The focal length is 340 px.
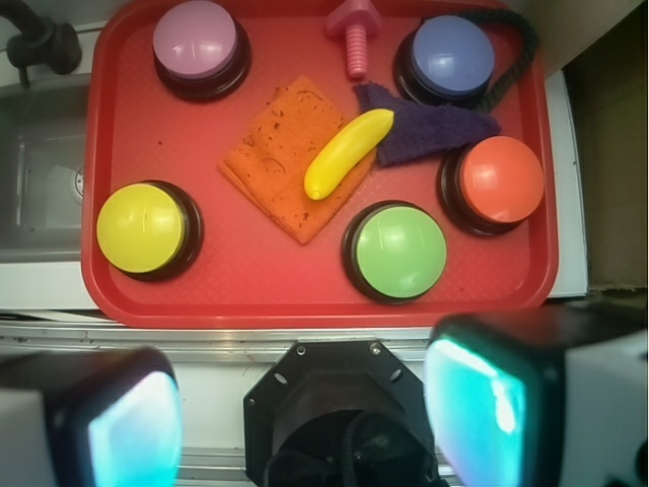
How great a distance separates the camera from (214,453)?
0.27 m

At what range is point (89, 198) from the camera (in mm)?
270

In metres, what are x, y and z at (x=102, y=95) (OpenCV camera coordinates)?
(-0.179, -0.133, 0.278)

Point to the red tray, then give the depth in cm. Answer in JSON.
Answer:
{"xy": [111, 295], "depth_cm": 27.0}

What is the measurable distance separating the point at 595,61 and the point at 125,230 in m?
0.46

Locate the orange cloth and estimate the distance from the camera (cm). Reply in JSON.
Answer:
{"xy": [279, 168], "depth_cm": 27.0}

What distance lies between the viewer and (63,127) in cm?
28.4

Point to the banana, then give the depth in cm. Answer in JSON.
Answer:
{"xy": [347, 154], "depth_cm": 25.4}

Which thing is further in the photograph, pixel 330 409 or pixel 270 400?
pixel 270 400

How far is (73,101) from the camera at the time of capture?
0.937ft

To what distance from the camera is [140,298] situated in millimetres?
277

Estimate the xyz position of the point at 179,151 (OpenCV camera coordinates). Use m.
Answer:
(-0.111, -0.084, 0.286)

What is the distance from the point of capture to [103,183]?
0.28 meters

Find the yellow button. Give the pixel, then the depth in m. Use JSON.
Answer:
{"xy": [142, 228], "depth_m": 0.250}

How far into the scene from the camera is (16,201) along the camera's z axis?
0.28 metres

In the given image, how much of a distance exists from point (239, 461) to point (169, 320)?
13.2 centimetres

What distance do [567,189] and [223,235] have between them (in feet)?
1.05

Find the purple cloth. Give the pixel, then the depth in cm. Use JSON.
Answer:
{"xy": [430, 129], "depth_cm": 27.2}

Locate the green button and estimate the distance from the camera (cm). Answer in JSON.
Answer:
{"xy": [395, 250], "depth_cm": 25.3}

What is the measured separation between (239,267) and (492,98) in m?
0.27

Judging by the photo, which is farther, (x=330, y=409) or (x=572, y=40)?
(x=572, y=40)

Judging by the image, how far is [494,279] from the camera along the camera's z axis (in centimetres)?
28.8
